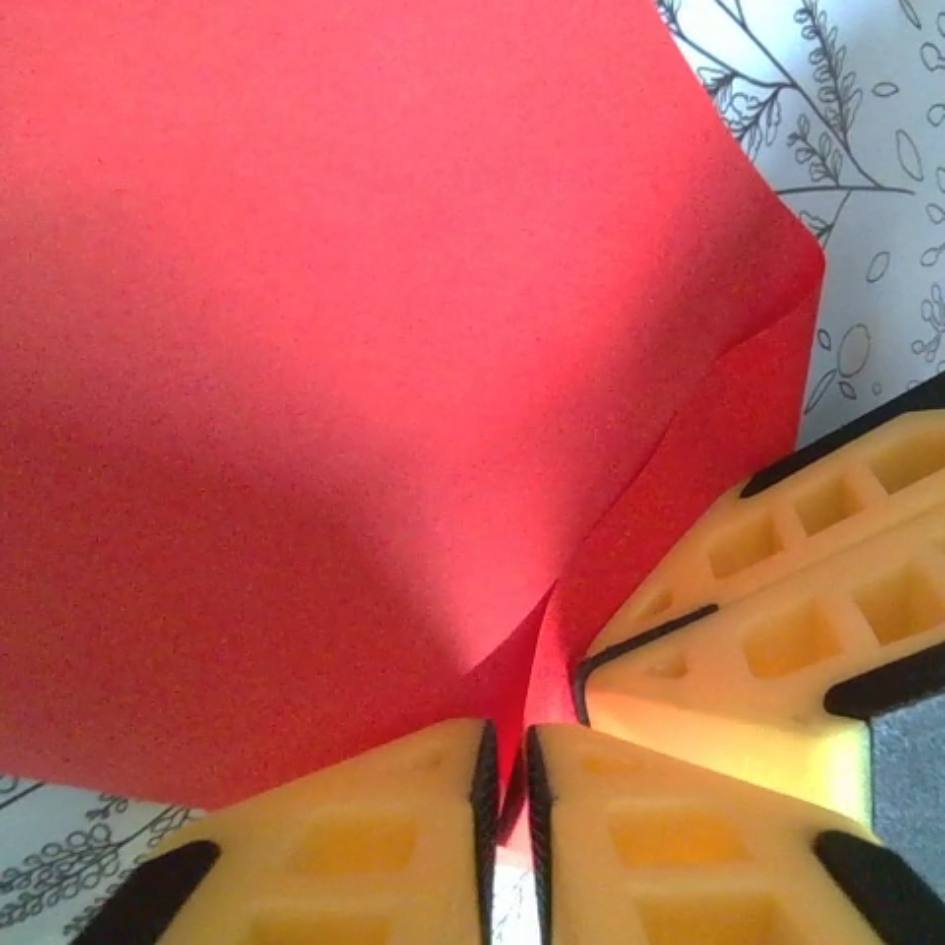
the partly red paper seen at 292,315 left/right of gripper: left
